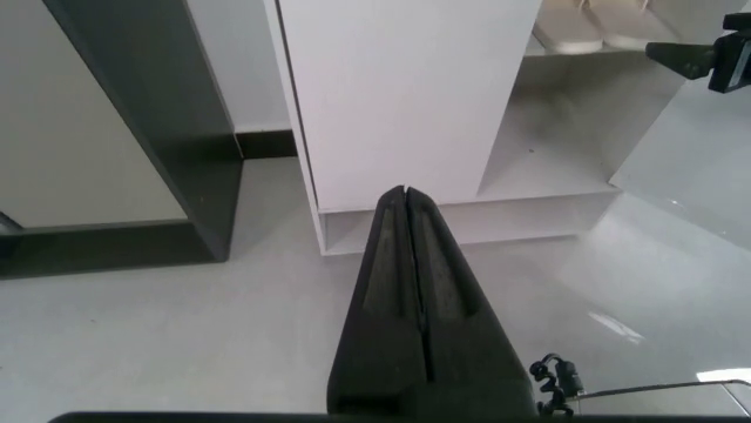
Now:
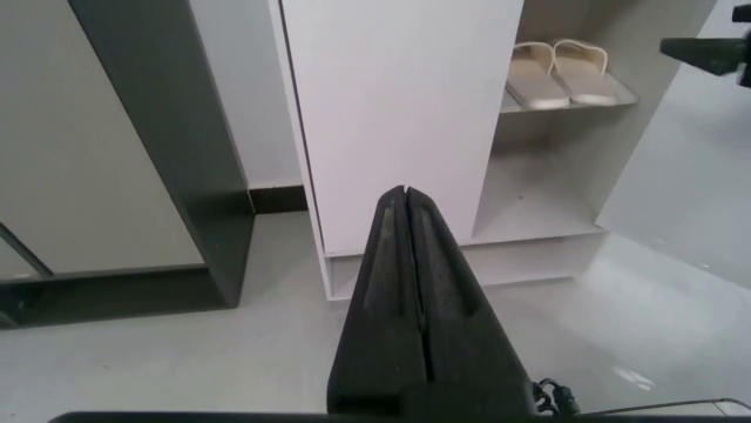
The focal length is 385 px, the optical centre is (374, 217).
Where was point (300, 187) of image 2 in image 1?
[293, 136]
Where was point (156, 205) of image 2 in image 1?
[129, 158]
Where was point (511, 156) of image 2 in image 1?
[523, 104]
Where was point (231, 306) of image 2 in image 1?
[220, 259]
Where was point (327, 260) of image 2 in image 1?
[322, 216]
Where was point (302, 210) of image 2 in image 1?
[295, 157]
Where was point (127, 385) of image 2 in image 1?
[117, 341]
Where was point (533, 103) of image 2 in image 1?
[560, 47]
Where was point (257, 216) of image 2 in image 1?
[246, 162]
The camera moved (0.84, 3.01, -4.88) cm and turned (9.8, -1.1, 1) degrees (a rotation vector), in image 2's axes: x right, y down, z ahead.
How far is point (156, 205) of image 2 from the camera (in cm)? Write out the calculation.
Same point in image 1: (129, 158)
Lens distortion: small
With the camera's turn undone = (129, 158) rotated by (-9.8, 1.1, -1) degrees = (141, 229)
Parallax in y = 229 - 205 = 24 px
Pixels from centre = 229 - 217 = 12 px
Depth = (focal length · move down - pixels from centre · move ahead) / parallax = (385 · 3.01 - 12 · (-4.88)) / 24 = (1158.85 - (-58.56)) / 24 = 1217.41 / 24 = 50.7 cm
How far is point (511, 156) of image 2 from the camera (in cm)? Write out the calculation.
Same point in image 1: (523, 104)
Lens distortion: small
With the camera's turn undone = (523, 104) rotated by (-9.8, 1.1, -1) degrees = (525, 170)
Parallax in x = 525 - 511 = 14 px
Pixels from centre = 525 - 374 = 151 px
Depth = (focal length · move right - pixels from centre · move ahead) / parallax = (385 · 0.84 - 151 · (-4.88)) / 14 = (323.4 - (-736.88)) / 14 = 1060.28 / 14 = 75.7 cm
